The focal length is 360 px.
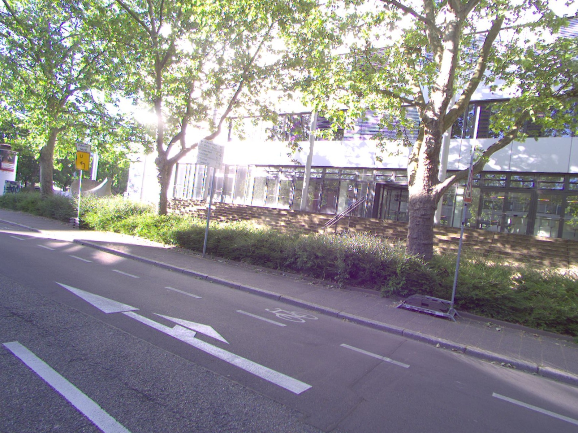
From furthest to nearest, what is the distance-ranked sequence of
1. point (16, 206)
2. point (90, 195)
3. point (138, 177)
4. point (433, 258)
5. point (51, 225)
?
1. point (138, 177)
2. point (16, 206)
3. point (90, 195)
4. point (51, 225)
5. point (433, 258)

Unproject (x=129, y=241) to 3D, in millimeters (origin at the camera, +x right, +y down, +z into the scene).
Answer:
(-5659, 885, 13110)

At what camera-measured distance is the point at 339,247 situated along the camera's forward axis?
9301 mm

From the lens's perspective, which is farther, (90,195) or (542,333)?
(90,195)

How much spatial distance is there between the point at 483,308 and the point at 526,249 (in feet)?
25.7

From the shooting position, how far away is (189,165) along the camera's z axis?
3477 cm

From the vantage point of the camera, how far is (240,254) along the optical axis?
36.0 ft

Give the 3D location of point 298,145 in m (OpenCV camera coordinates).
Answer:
(0.36, -2.49, 13.10)

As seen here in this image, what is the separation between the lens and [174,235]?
1273 centimetres

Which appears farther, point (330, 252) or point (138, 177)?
point (138, 177)

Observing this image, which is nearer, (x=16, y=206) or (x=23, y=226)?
(x=23, y=226)

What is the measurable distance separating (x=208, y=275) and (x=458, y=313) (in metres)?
5.78

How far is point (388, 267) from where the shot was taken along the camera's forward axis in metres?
8.29

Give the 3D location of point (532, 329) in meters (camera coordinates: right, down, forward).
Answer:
(4.62, 2.07, 6.44)

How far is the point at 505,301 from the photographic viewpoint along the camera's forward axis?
6976 mm

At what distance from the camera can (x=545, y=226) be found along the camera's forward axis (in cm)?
1943

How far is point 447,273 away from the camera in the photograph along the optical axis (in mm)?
8261

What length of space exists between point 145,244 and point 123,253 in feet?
7.04

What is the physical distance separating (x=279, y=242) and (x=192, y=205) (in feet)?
49.8

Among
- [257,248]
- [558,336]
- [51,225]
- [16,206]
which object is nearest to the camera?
[558,336]

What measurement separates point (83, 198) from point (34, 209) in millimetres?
3330

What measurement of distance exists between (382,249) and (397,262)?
2.98ft

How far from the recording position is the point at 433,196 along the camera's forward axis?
8.39 meters
